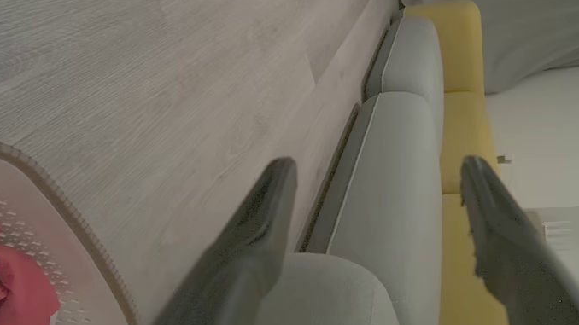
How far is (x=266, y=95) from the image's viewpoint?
1.104 meters

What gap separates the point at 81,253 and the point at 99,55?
12.47 inches

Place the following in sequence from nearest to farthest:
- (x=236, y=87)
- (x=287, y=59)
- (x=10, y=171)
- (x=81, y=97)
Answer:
(x=10, y=171) < (x=81, y=97) < (x=236, y=87) < (x=287, y=59)

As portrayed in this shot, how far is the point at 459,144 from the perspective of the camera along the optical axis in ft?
7.709

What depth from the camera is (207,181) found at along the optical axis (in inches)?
34.08

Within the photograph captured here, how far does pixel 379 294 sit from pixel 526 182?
212.8cm

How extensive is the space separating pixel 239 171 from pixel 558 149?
2528 mm

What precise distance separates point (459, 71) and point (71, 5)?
2.771 metres

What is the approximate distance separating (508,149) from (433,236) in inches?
66.31

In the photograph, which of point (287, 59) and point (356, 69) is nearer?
point (287, 59)

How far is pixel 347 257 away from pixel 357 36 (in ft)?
4.194

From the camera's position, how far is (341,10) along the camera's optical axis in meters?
1.769

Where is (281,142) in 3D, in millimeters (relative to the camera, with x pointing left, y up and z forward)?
(20, 58, 1168)

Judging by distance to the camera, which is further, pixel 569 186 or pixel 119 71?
pixel 569 186

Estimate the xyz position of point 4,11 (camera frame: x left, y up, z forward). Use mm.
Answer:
(315, 171, 522)

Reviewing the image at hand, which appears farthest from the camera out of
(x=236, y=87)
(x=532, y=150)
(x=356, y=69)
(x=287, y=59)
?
(x=532, y=150)

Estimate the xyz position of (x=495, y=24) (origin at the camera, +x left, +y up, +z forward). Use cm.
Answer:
(-178.9, 122.0, 330.1)

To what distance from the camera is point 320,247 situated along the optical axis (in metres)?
1.145

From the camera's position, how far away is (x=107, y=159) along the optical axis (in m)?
0.653

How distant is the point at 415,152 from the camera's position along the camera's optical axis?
1.442 m

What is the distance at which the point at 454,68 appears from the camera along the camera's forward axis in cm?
287.5

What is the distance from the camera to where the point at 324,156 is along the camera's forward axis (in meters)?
1.474

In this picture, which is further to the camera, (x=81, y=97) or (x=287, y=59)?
(x=287, y=59)
